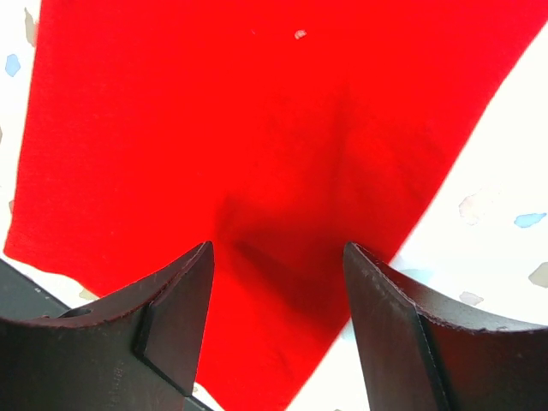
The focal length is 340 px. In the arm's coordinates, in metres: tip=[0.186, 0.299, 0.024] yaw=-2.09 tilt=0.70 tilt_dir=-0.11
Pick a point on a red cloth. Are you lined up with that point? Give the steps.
Red cloth: pixel (191, 122)
Spot straight below the gripper: (286, 242)
Gap right in the picture ≈ -0.046 m
Gap up in the picture ≈ 0.056 m
Picture right, in the arm's axes = (cos(yaw), sin(yaw)) = (cos(-2.09), sin(-2.09)) = (-0.496, -0.868)
Picture up, in the arm's axes = (-sin(yaw), cos(yaw)) = (0.868, -0.496)
Move = gap right × picture right + gap up × picture up = -0.046 × (-0.496, -0.868) + 0.056 × (0.868, -0.496) = (0.071, 0.012) m
Target = tip + move = (0.186, 0.299) + (0.071, 0.012) = (0.257, 0.311) m
Length of the move = √(0.071² + 0.012²) = 0.072 m
Lined up (within 0.02 m)? 0.072 ≥ 0.02, so no
